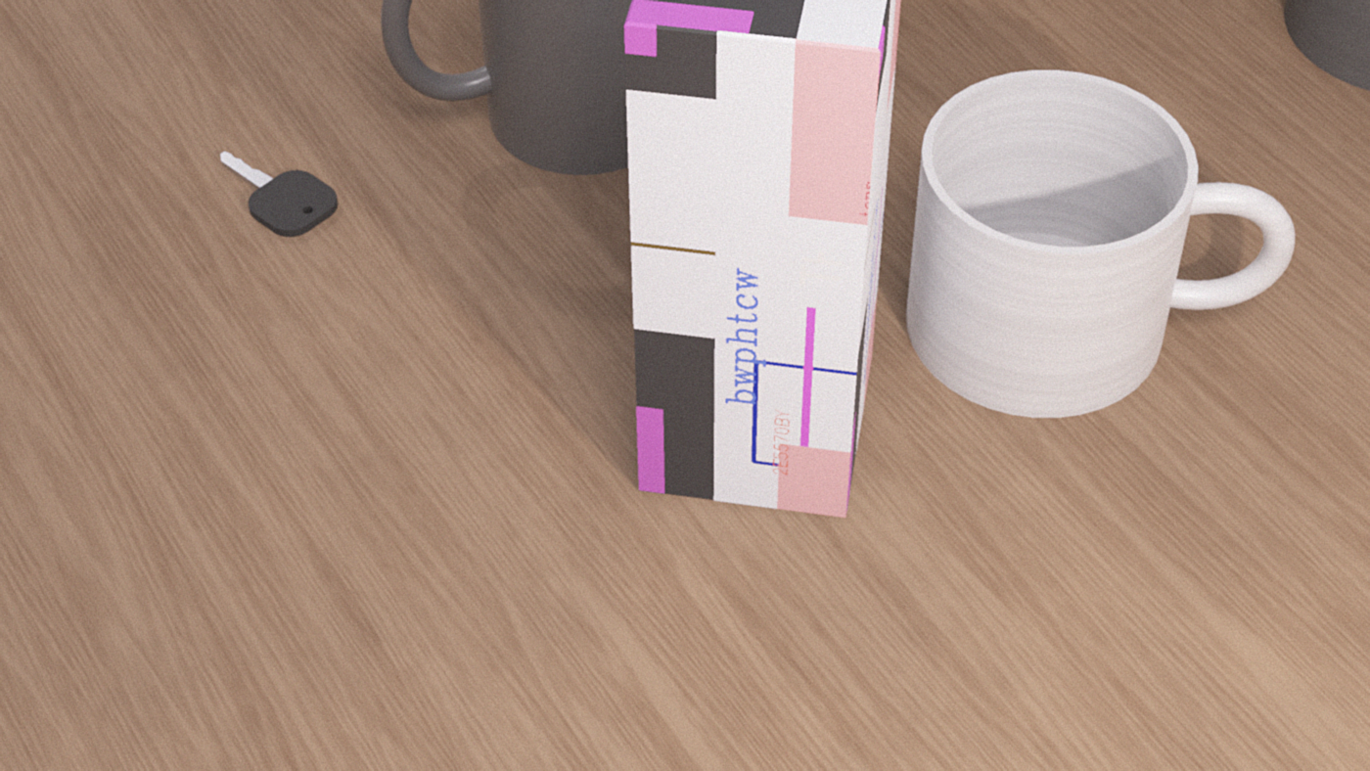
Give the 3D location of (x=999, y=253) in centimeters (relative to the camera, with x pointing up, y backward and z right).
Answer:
(4.1, -71.1, 9.8)

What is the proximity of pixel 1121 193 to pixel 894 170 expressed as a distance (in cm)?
9.5

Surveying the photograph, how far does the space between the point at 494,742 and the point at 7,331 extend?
246 mm

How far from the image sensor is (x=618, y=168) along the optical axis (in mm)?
842

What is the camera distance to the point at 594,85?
31.87 inches

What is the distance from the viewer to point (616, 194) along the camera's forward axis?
83.3 centimetres

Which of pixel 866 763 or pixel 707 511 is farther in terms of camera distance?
pixel 707 511

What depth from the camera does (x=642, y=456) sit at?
2.375 ft

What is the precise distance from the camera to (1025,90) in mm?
763

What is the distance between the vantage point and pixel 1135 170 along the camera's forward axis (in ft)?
2.527

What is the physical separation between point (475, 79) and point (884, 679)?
11.20 inches

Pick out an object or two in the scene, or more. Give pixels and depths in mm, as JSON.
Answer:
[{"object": "key", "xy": [286, 199], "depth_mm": 827}, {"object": "mug", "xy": [1063, 192], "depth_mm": 796}]

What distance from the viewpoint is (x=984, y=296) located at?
727 millimetres

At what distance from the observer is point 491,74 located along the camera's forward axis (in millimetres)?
830

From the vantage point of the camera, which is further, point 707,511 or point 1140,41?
point 1140,41

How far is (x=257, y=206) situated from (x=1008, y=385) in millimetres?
280

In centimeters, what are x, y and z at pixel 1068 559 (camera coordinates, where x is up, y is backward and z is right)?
(-5.5, -71.8, 12.1)

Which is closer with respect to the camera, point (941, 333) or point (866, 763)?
point (866, 763)
